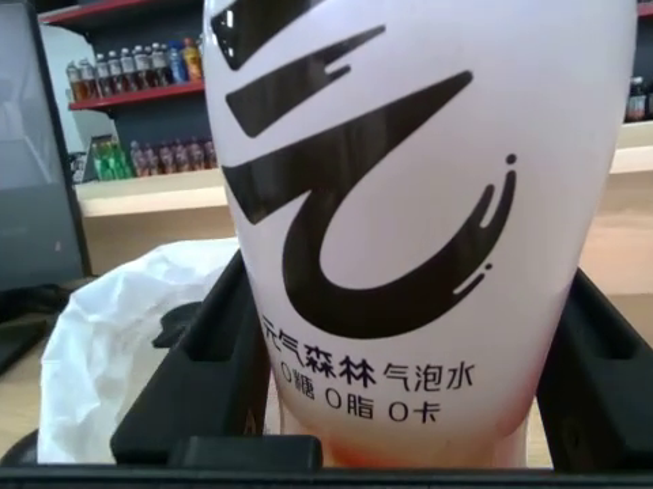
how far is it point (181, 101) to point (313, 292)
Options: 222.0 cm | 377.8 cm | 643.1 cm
222.0 cm
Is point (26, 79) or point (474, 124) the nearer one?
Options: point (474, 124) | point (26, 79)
point (474, 124)
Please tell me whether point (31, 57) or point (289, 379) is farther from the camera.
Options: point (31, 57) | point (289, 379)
point (31, 57)
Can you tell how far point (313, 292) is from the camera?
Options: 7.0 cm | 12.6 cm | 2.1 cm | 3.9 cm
7.0 cm
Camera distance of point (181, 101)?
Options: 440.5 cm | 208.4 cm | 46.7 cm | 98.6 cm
208.4 cm
